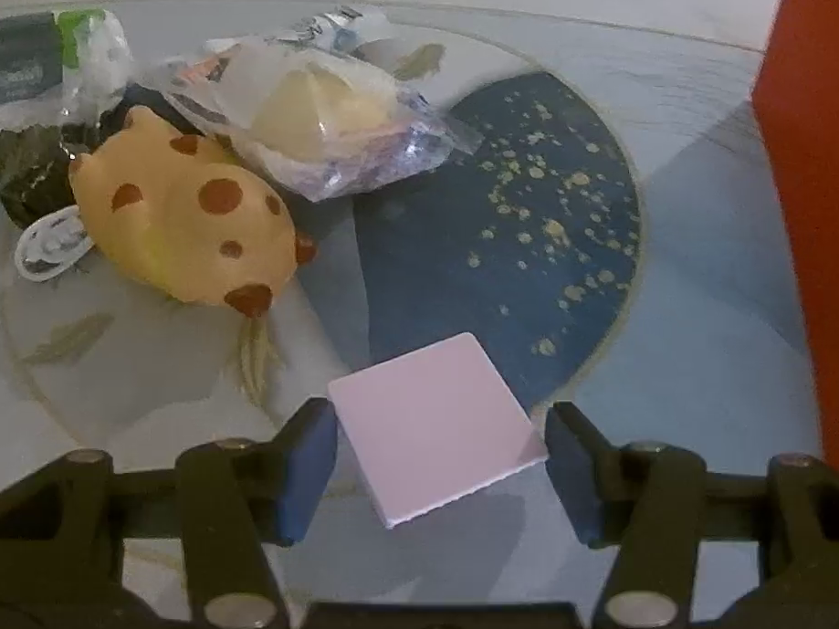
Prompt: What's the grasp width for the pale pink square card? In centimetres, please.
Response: 3.7

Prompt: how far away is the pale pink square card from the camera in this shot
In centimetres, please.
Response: 14.5

